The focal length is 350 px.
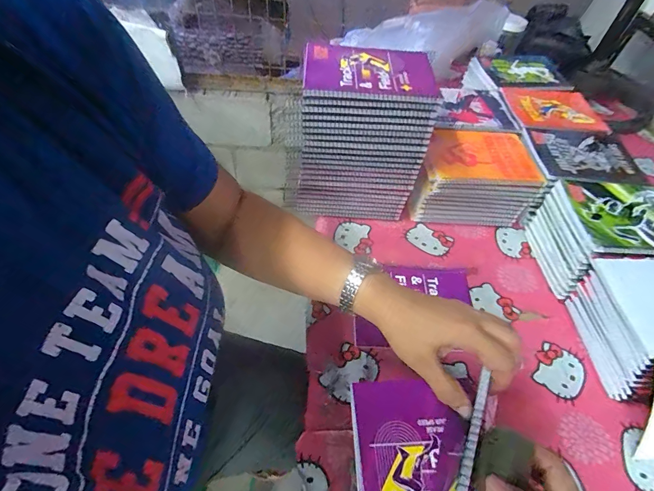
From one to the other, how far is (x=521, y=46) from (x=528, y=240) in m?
0.746

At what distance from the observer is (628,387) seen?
47.7 cm

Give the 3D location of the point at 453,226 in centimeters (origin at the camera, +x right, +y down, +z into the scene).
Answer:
(25.0, -3.7, 69.4)

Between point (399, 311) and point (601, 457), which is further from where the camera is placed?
point (601, 457)

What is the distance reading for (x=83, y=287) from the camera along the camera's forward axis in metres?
0.195

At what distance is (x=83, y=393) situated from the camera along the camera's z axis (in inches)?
7.55

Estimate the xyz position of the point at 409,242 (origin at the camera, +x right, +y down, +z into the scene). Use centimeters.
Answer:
(15.6, -0.7, 66.6)

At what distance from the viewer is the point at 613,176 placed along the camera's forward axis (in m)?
0.641

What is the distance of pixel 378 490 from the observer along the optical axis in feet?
1.172

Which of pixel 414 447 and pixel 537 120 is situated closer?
pixel 414 447

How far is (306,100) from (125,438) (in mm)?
444

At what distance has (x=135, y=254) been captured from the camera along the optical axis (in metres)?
0.228

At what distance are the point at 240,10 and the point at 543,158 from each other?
3.283 feet

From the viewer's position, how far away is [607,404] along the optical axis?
0.504 meters

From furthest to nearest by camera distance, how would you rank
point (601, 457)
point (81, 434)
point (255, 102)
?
point (255, 102) → point (601, 457) → point (81, 434)

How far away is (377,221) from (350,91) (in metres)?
0.262

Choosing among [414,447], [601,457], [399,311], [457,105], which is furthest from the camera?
[457,105]

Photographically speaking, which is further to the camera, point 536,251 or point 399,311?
point 536,251

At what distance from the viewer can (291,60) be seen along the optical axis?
1.216 metres

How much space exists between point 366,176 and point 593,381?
466mm

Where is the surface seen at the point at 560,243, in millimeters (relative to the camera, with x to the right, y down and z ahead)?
(398, -3, 599)

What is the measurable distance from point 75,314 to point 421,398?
36.5 cm

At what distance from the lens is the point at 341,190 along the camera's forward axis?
0.636m
